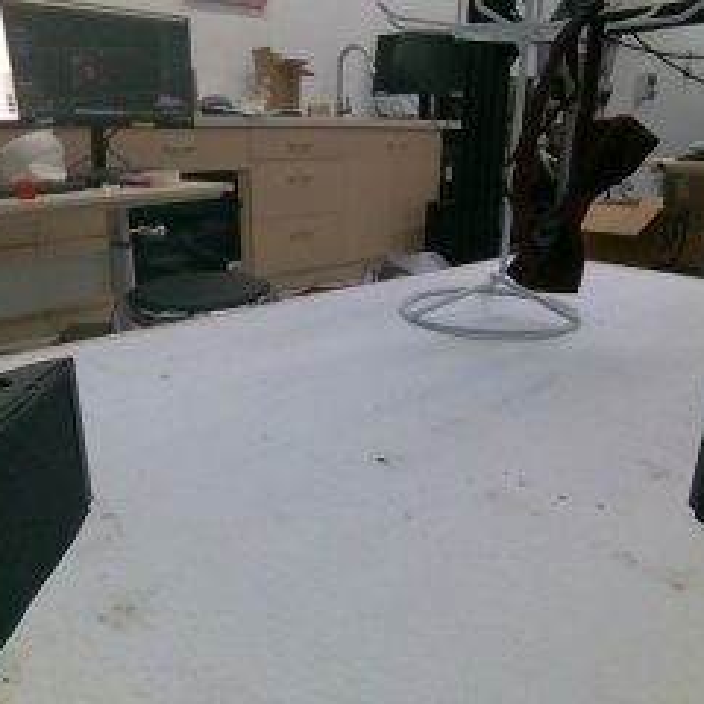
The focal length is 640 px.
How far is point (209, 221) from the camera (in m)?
3.03
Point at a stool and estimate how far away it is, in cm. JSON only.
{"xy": [177, 297], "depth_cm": 135.1}
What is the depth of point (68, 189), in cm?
160.6
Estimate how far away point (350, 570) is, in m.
0.21
